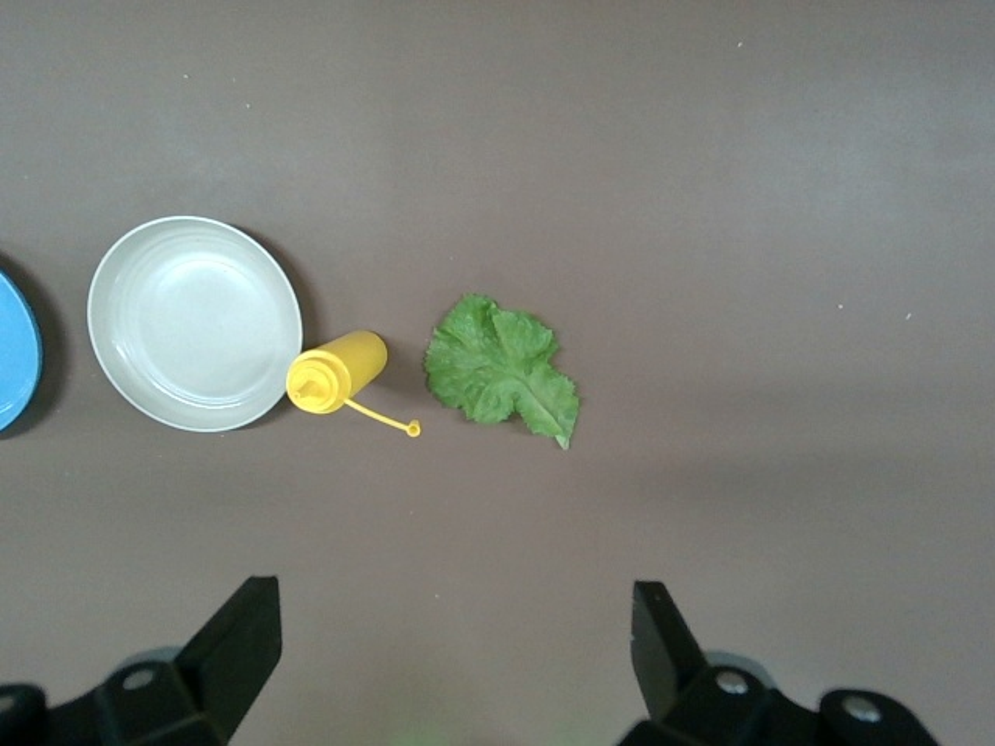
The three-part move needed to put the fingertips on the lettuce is 0.6 inches to the right, 0.9 inches up and 15.9 inches forward.
